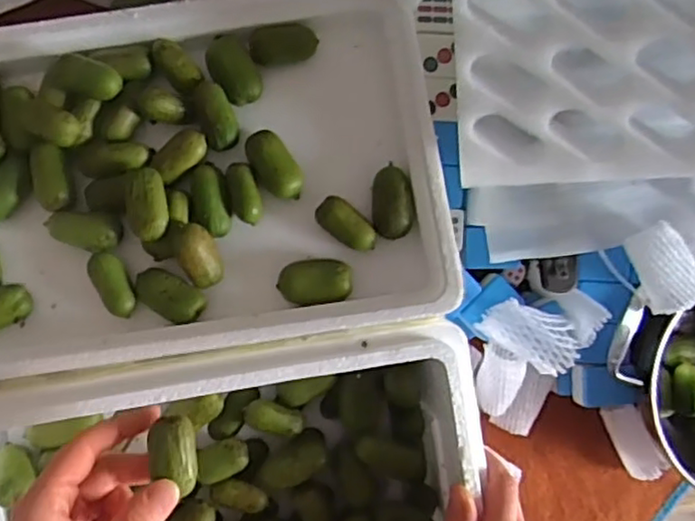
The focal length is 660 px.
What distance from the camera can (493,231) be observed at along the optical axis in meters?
0.45

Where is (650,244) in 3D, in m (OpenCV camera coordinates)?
(0.197, -0.010, 0.441)

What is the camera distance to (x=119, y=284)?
0.41 meters

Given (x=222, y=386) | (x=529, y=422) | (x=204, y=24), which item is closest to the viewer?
(x=222, y=386)

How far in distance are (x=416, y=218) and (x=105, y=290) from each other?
20.7cm

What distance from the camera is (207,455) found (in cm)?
45.9

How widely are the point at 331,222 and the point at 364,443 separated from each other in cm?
16.1

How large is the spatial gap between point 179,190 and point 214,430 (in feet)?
0.57

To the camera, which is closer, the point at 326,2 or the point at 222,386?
the point at 222,386

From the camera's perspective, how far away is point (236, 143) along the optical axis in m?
0.44

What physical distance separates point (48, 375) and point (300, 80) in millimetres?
260

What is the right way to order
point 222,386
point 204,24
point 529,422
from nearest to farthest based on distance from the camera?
point 222,386
point 204,24
point 529,422

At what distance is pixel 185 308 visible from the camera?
0.42m

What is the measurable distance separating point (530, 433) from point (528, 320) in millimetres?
129

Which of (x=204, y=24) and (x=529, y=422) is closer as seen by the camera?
(x=204, y=24)

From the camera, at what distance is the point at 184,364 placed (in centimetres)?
40.8

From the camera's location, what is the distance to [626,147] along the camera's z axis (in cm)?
40.3

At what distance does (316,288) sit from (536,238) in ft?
0.50

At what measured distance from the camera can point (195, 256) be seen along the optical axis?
412 millimetres

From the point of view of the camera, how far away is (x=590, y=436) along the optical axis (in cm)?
55.5

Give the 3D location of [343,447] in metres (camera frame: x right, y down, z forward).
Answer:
(-0.003, 0.135, 0.476)

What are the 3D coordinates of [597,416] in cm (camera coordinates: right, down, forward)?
(20.4, 12.8, 55.0)

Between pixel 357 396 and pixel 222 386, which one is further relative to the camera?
pixel 357 396
